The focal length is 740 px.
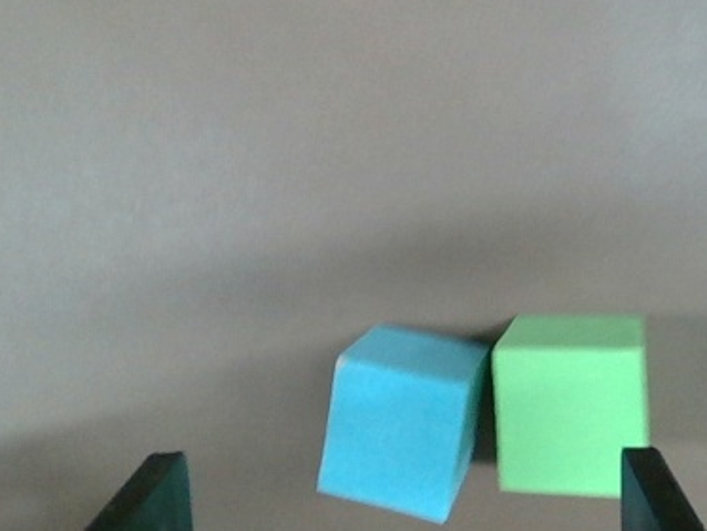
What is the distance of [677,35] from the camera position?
1.017 ft

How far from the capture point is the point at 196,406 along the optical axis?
41.9 centimetres

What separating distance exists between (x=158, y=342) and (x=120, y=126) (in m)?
0.119

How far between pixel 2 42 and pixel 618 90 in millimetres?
336

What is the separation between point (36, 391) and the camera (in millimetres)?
451

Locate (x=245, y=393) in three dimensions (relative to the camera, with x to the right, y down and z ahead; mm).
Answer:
(-56, 67, 408)

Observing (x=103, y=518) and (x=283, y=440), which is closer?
(x=103, y=518)

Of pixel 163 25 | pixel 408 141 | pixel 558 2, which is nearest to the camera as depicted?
pixel 558 2

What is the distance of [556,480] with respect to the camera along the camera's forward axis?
30.0 centimetres

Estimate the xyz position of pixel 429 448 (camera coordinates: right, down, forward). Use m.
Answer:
(0.033, 0.077, 0.318)

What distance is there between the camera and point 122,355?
43.0 cm

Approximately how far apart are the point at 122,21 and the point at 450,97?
18.4cm

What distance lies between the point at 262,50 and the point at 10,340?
22.4cm

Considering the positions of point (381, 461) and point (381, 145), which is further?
point (381, 145)

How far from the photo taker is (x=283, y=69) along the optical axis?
37.4 centimetres

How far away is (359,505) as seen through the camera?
1.302 feet

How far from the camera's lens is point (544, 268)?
0.347 meters
